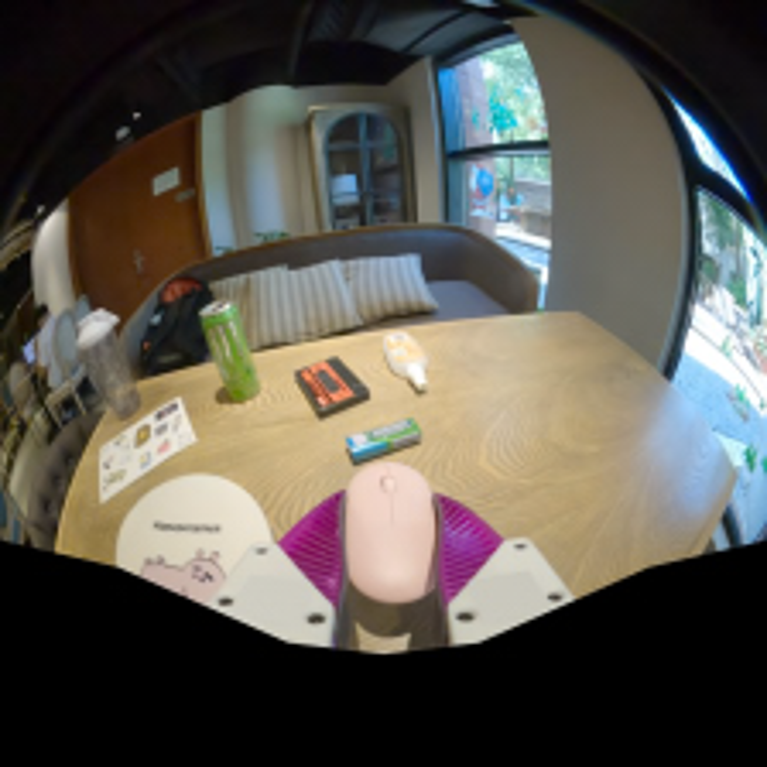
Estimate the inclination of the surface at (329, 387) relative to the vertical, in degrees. 89
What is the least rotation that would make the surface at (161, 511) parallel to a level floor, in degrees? 0
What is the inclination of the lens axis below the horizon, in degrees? 36
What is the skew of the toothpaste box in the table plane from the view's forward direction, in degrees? 69
